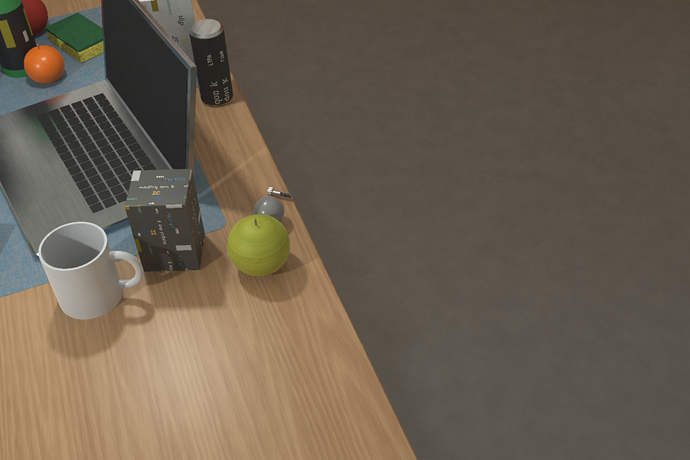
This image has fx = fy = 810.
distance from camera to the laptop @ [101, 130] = 1.27m
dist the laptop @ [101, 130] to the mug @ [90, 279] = 0.37m
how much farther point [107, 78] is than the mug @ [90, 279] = 0.37m
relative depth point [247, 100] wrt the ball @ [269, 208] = 1.68m
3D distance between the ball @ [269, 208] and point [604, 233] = 1.48m
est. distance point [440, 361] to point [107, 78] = 1.09m
